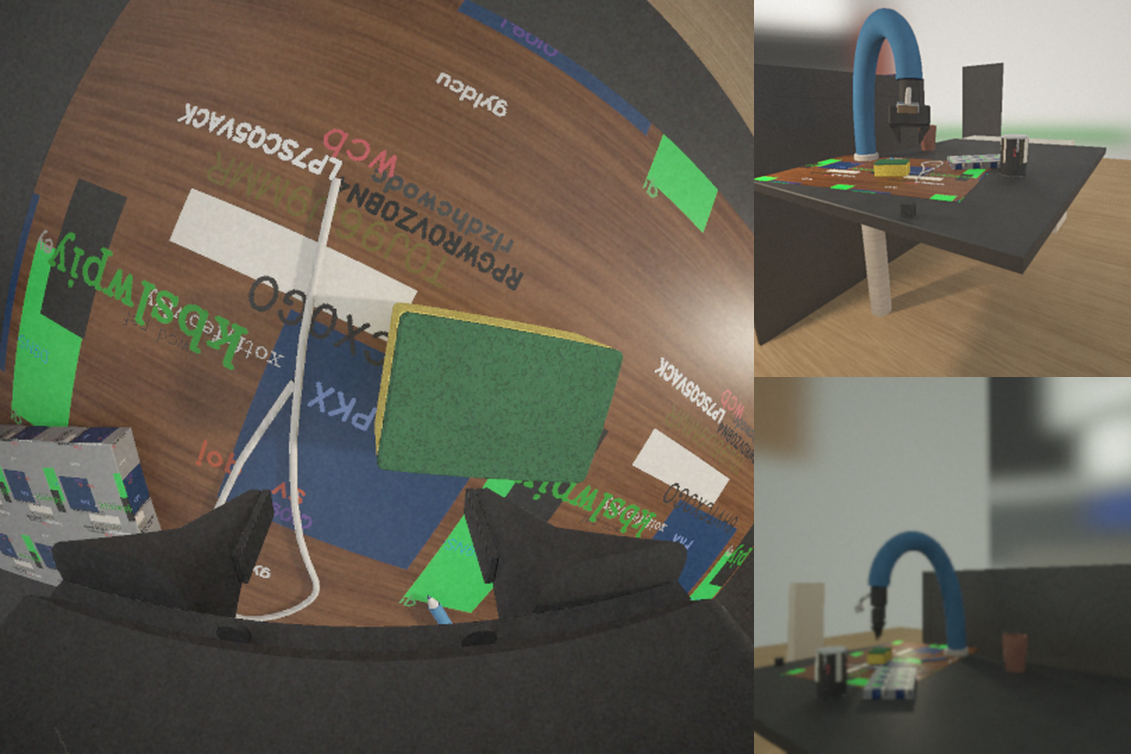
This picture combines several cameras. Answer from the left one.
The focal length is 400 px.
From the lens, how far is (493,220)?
16.3 centimetres

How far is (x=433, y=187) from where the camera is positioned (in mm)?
158

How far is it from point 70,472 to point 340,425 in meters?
0.151

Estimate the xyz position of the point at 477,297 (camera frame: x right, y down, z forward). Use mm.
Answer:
(45, -36, 172)

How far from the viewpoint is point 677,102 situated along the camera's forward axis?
0.143 meters

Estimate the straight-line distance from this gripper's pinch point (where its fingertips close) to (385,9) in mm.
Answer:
204

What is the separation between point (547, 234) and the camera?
165 millimetres

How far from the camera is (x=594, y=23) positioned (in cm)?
13.1

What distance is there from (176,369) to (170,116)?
0.121 m

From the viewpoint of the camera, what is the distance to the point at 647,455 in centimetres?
20.1

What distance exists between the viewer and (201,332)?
172 mm

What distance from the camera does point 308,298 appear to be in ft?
0.547

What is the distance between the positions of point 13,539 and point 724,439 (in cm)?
49.8

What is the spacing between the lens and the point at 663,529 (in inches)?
8.66

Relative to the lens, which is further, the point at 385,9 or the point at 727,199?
the point at 727,199

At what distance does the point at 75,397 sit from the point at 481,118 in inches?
9.79

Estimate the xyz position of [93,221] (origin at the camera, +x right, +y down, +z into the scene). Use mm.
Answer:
(-140, -76, 154)

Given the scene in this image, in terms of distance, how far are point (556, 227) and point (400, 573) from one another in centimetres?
20.3

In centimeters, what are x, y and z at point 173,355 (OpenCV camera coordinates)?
(-9.7, -1.0, 17.5)

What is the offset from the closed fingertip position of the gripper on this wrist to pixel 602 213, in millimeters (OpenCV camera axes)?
(110, -112, 62)

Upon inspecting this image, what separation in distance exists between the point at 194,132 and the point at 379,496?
0.651 ft
